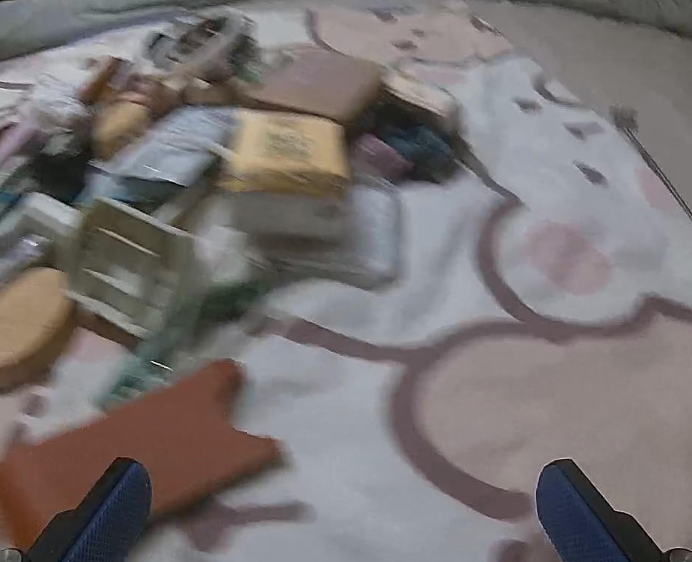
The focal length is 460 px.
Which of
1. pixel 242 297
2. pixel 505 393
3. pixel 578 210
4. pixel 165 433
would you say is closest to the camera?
pixel 165 433

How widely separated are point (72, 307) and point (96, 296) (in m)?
0.013

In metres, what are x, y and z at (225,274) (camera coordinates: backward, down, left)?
(-0.204, -0.003, 0.054)

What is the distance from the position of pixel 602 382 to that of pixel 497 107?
248 millimetres

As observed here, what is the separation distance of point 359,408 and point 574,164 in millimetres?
226

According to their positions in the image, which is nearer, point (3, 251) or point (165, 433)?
point (165, 433)

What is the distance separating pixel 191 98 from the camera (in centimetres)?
28.5

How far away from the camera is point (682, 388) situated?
15.8cm

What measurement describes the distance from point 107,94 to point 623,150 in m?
0.397

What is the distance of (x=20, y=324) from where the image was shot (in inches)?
6.83

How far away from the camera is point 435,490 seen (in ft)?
0.441

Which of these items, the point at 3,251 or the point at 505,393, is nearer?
the point at 505,393

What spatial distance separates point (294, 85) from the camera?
0.846 ft

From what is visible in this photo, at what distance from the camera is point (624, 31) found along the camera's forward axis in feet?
2.200

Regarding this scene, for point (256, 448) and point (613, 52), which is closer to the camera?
point (256, 448)

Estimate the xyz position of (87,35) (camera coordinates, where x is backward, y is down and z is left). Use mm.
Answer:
(-661, -465, 465)

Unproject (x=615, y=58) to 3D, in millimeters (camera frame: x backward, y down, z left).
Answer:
(-530, -336, -386)

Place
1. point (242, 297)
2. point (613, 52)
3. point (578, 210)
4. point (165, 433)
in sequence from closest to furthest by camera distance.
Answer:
point (165, 433)
point (242, 297)
point (578, 210)
point (613, 52)

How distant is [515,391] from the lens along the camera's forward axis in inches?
6.42

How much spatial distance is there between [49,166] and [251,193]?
14.2 cm

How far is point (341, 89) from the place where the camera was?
0.257 meters

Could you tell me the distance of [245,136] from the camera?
0.683ft

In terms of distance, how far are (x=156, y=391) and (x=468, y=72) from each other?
38.1 cm
